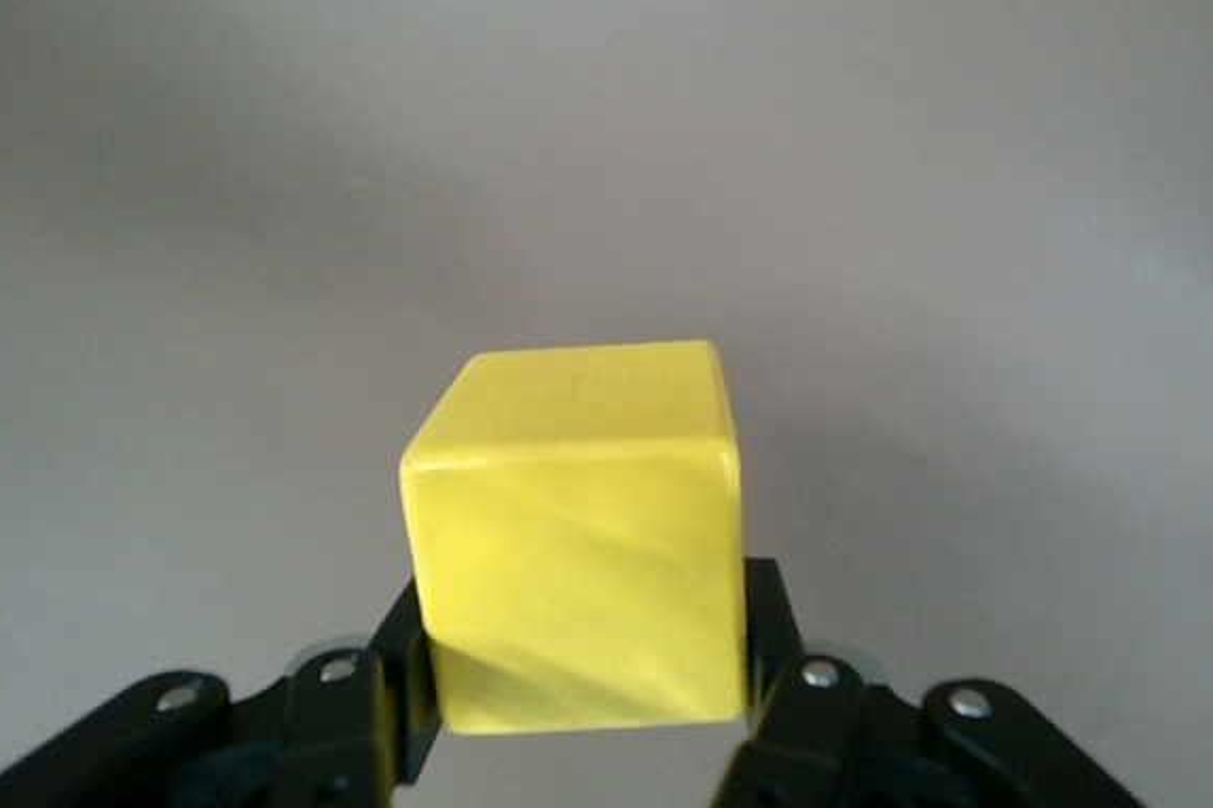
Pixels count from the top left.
[request] Determine whether the yellow block seen at (574, 474) is narrower than 60 mm. Reply YES or NO.
[reply] YES.
[request] Give the true size of the yellow block seen at (574, 474) along its longest axis. (Unit: mm)
[reply] 69 mm.
